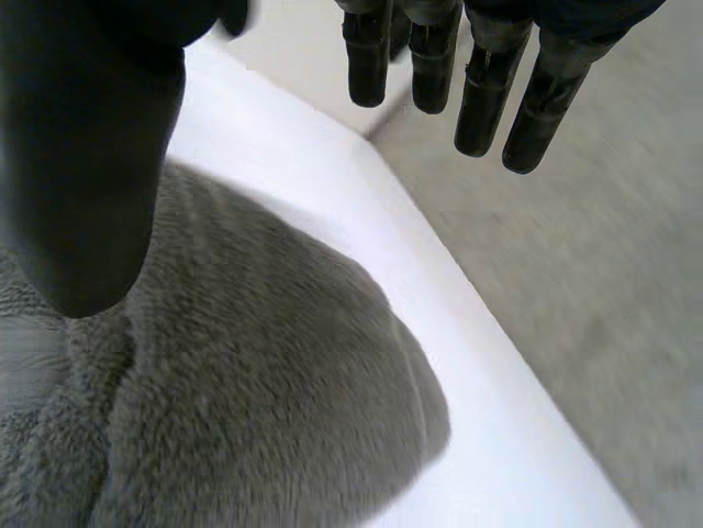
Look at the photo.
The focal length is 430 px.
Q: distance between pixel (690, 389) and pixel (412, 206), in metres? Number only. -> 0.498
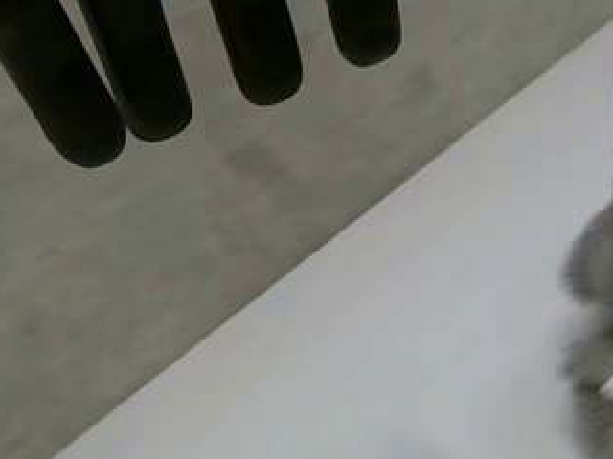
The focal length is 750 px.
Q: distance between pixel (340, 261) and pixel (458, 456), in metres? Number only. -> 0.268
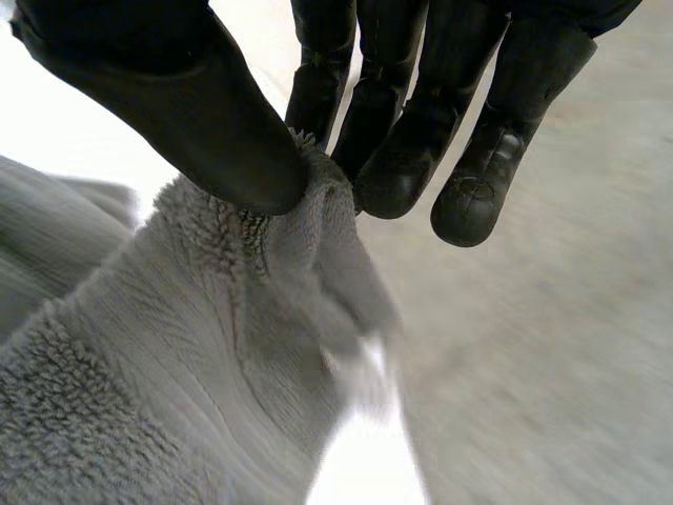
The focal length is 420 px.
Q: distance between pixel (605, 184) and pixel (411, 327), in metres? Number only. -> 0.340
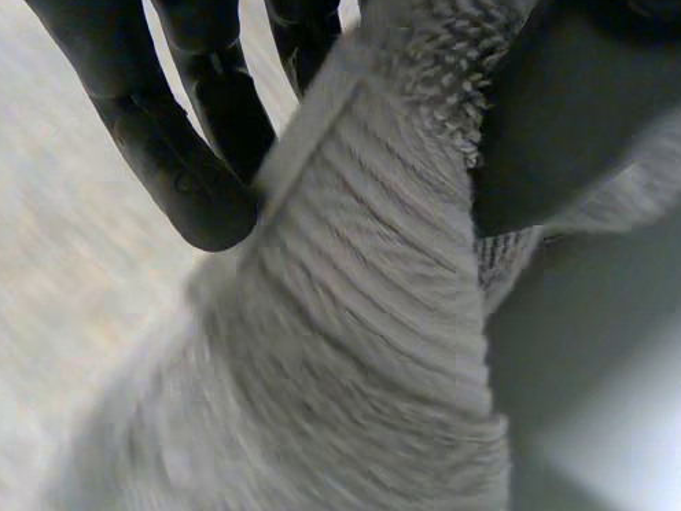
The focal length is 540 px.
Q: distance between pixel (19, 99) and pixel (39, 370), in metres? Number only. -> 0.270
